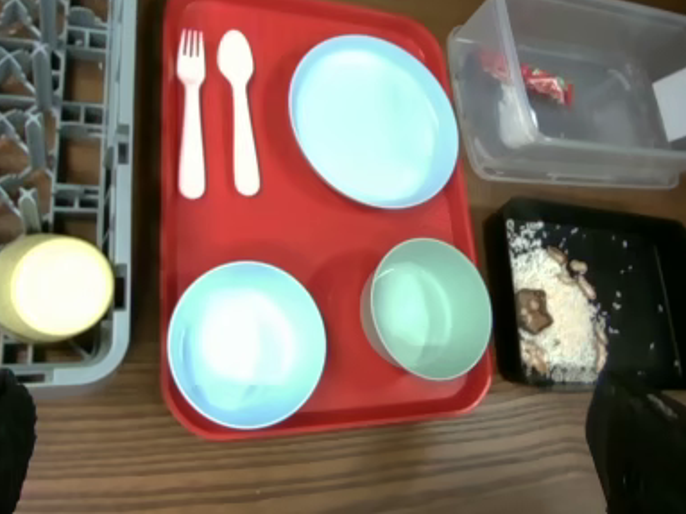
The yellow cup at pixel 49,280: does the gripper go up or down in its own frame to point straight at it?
Down.
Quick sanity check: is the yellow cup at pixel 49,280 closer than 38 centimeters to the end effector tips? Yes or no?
Yes.
